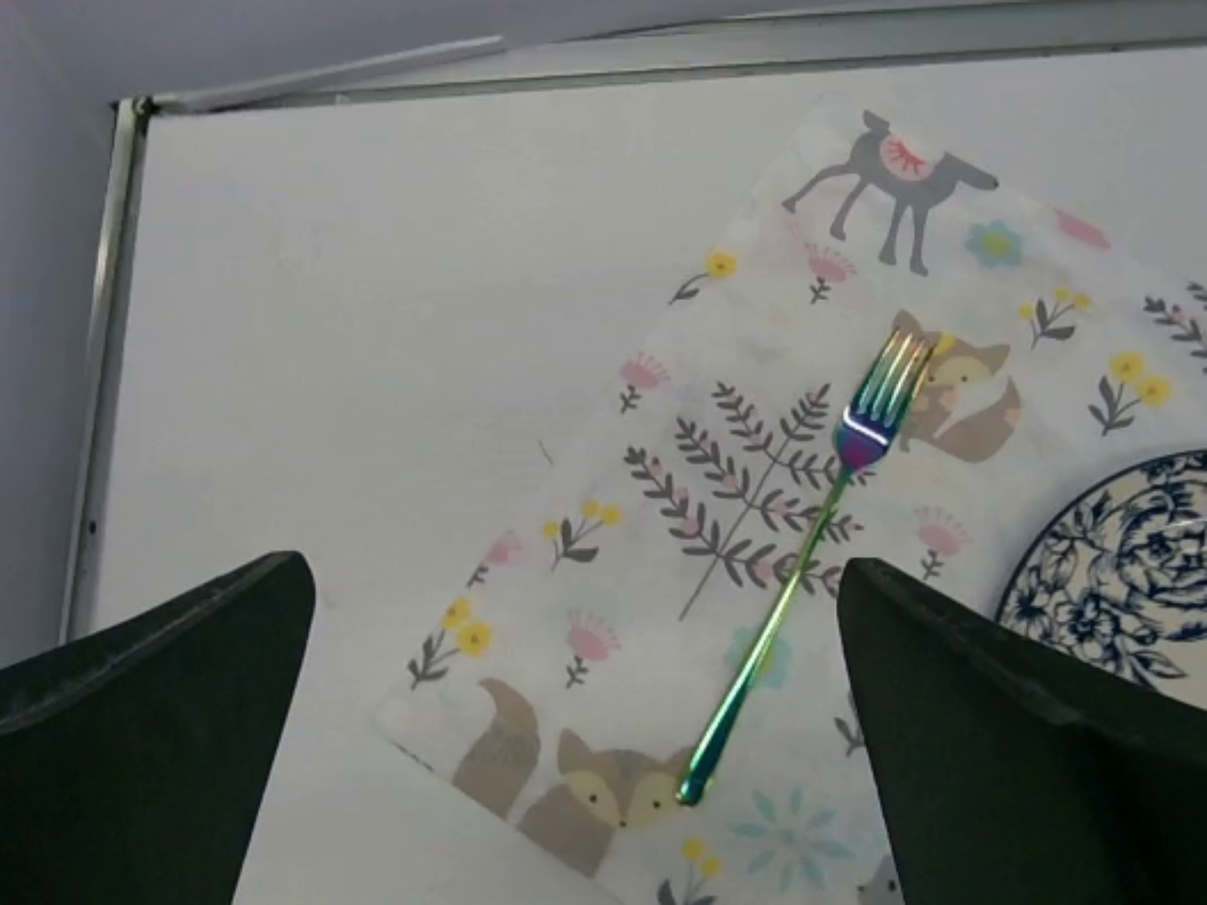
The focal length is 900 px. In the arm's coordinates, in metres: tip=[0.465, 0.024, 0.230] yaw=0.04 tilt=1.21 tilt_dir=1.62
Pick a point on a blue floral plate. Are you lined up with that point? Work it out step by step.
Blue floral plate: pixel (1189, 577)
Going straight down, the gripper lands at: (614, 690)
Offset right in the picture ≈ 0.226 m
Offset up in the picture ≈ 0.041 m
Picture right, in the arm's axes = (cos(yaw), sin(yaw)) = (cos(0.04), sin(0.04)) = (0.999, 0.040)
Picture up, in the arm's axes = (-sin(yaw), cos(yaw)) = (-0.040, 0.999)
Move = offset right × picture right + offset up × picture up = 0.226 × (0.999, 0.040) + 0.041 × (-0.040, 0.999) = (0.224, 0.050) m
New position = tip + move = (0.465, 0.024) + (0.224, 0.050) = (0.689, 0.074) m
Length of the move = √(0.224² + 0.050²) = 0.230 m
Lined up (within 0.02 m)? 0.230 ≥ 0.02, so no
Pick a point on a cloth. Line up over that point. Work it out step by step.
Cloth: pixel (563, 686)
Going straight down, the gripper lands at: (614, 690)
Offset right in the picture ≈ -0.020 m
Offset up in the picture ≈ 0.002 m
Picture right, in the arm's axes = (cos(yaw), sin(yaw)) = (cos(0.04), sin(0.04)) = (0.999, 0.040)
Picture up, in the arm's axes = (-sin(yaw), cos(yaw)) = (-0.040, 0.999)
Move = offset right × picture right + offset up × picture up = -0.020 × (0.999, 0.040) + 0.002 × (-0.040, 0.999) = (-0.020, 0.001) m
New position = tip + move = (0.465, 0.024) + (-0.020, 0.001) = (0.445, 0.025) m
Length of the move = √((-0.020)² + 0.001²) = 0.02002 m
Lined up before the move (within 0.02 m)? 0.02002 ≥ 0.02, so no
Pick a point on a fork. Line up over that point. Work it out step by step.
Fork: pixel (874, 417)
Going straight down, the gripper lands at: (614, 690)
Offset right in the picture ≈ 0.111 m
Offset up in the picture ≈ 0.112 m
Picture right, in the arm's axes = (cos(yaw), sin(yaw)) = (cos(0.04), sin(0.04)) = (0.999, 0.040)
Picture up, in the arm's axes = (-sin(yaw), cos(yaw)) = (-0.040, 0.999)
Move = offset right × picture right + offset up × picture up = 0.111 × (0.999, 0.040) + 0.112 × (-0.040, 0.999) = (0.106, 0.116) m
New position = tip + move = (0.465, 0.024) + (0.106, 0.116) = (0.571, 0.140) m
Length of the move = √(0.106² + 0.116²) = 0.157 m
Lined up before the move (within 0.02 m)? 0.157 ≥ 0.02, so no
